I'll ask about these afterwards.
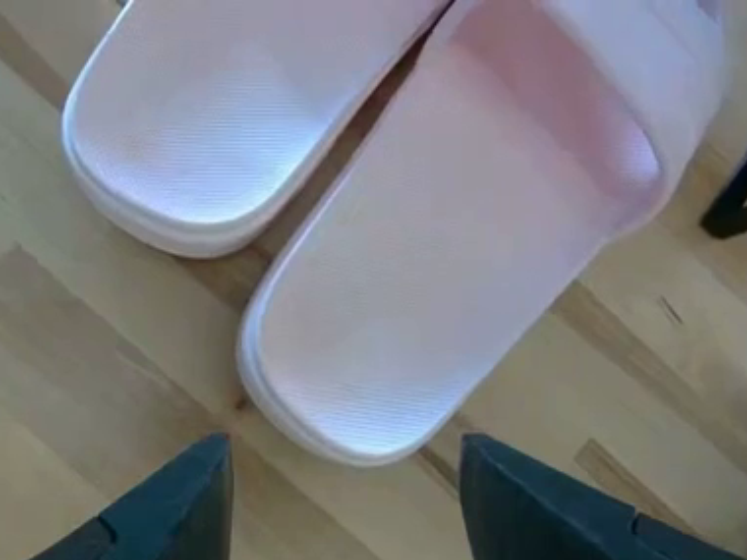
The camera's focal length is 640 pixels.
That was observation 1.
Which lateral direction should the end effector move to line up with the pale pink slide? right
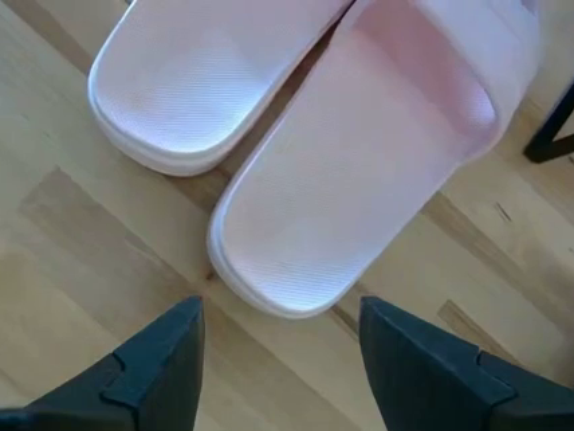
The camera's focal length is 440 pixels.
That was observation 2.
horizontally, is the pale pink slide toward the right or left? right
